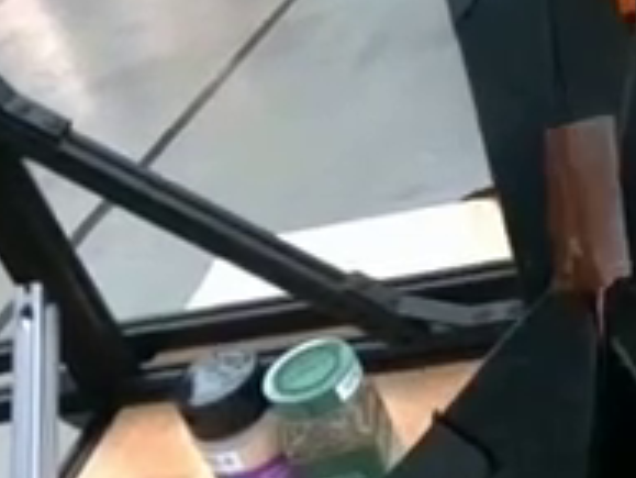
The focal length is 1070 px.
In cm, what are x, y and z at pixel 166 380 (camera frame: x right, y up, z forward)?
(-9.6, -9.2, 74.0)

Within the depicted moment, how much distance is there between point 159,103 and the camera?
3745 mm

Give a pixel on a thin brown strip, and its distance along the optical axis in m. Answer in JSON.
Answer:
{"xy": [578, 225], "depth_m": 0.112}

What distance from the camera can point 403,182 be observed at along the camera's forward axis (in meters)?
2.582

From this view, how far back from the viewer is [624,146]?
11.5cm

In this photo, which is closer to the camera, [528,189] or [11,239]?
[528,189]

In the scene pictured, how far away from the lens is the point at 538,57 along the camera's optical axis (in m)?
0.115

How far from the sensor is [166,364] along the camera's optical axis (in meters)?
0.752

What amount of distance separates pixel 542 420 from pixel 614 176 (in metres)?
0.046

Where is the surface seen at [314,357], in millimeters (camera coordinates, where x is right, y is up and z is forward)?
(1, -55, 514)

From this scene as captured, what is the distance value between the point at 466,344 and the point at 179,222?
184 millimetres

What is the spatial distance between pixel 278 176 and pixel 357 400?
2.417 meters

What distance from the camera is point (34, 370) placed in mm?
704

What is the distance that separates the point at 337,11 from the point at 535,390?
3959mm

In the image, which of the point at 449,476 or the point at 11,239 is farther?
the point at 11,239

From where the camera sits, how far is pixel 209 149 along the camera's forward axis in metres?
3.241

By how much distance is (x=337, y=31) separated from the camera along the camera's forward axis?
12.219 ft

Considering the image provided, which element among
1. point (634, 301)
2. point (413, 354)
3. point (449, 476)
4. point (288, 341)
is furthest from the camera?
point (288, 341)
